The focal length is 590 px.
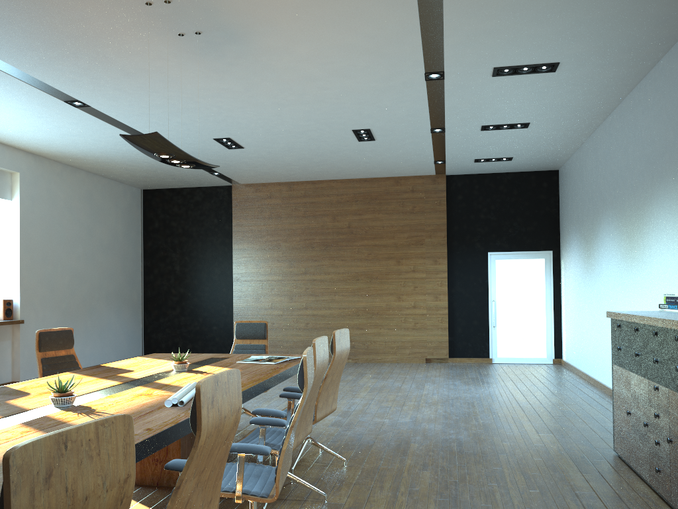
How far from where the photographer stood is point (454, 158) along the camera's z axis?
1019cm

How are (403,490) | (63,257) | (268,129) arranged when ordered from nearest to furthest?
(403,490)
(268,129)
(63,257)

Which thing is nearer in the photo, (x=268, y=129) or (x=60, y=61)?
(x=60, y=61)

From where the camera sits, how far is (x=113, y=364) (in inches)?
211

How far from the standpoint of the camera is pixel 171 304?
1266cm

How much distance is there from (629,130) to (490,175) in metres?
4.62

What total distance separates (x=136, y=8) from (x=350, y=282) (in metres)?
7.72

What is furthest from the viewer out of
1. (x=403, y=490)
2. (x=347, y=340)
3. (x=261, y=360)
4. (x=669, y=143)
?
(x=669, y=143)

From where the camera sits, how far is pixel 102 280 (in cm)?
1134

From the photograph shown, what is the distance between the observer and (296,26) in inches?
199

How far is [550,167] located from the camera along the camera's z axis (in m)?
11.0

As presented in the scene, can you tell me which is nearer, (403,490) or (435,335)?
(403,490)

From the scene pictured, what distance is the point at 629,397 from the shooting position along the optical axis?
15.1 ft

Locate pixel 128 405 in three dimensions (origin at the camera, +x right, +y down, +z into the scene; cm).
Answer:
(-121, 71, 336)

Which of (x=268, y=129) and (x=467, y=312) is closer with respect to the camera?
(x=268, y=129)

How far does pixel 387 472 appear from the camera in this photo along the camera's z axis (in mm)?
4644

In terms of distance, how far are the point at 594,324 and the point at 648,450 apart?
15.8ft

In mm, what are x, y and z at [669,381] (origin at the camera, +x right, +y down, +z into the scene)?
(2130, 642, 3777)

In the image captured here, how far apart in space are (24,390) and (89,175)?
7.97 m

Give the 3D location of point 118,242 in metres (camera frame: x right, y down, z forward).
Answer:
(-4.47, -0.79, 11.91)

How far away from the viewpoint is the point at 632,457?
4.57m

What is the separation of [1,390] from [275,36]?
361 cm

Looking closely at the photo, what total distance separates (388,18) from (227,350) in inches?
347
